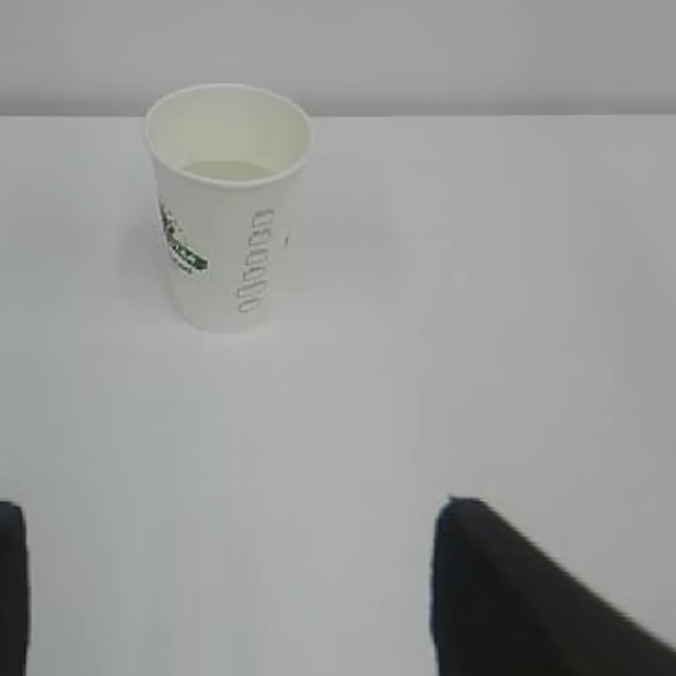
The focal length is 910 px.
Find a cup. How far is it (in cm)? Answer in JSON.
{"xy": [229, 207], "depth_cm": 43.4}
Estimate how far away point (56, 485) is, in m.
0.438
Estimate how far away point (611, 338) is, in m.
0.511
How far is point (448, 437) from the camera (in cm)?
46.2
